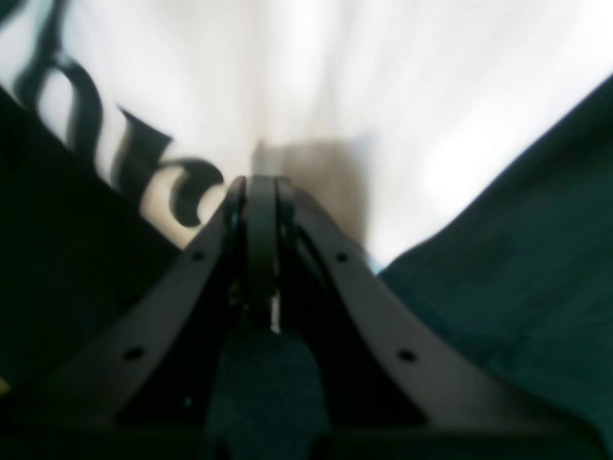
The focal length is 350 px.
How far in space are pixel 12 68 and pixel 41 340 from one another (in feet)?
0.502

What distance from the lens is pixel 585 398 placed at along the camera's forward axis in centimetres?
13.7

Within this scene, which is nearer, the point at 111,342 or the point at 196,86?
the point at 111,342

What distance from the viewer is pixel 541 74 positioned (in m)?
0.111

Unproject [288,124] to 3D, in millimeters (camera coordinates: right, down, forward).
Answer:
(-7, -39, 130)

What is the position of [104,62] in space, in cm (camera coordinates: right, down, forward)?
(-8.3, -6.9, 13.6)

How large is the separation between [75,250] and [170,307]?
142mm

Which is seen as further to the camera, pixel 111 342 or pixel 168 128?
pixel 168 128

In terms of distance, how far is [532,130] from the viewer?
11.6 cm

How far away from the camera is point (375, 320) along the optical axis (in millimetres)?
67

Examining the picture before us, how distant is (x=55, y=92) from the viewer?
0.145 m

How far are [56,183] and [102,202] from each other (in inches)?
1.12

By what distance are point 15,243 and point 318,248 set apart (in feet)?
0.628

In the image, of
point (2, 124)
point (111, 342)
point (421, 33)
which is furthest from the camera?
point (2, 124)

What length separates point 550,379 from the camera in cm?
13.8

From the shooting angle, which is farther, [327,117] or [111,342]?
[327,117]

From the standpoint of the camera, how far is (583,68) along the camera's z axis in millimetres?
109

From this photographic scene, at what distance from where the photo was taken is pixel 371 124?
4.91 inches

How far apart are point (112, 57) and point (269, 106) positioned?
0.229 ft

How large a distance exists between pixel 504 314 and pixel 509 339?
11 millimetres

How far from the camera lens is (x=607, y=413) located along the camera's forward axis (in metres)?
0.138

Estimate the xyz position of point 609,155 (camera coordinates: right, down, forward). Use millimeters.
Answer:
(91, -22, 115)

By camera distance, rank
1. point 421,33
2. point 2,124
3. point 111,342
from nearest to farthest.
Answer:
1. point 111,342
2. point 421,33
3. point 2,124
